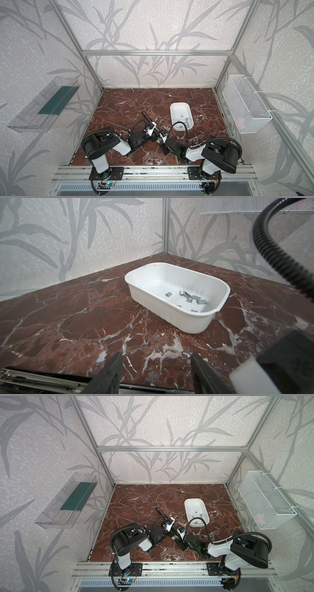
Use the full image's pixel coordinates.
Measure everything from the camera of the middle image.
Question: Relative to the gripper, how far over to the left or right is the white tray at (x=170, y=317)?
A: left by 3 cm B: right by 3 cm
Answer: B: right by 3 cm

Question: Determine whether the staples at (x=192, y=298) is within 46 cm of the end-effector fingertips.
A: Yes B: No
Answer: A: Yes

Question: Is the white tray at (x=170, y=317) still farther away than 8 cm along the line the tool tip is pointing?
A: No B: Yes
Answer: B: Yes

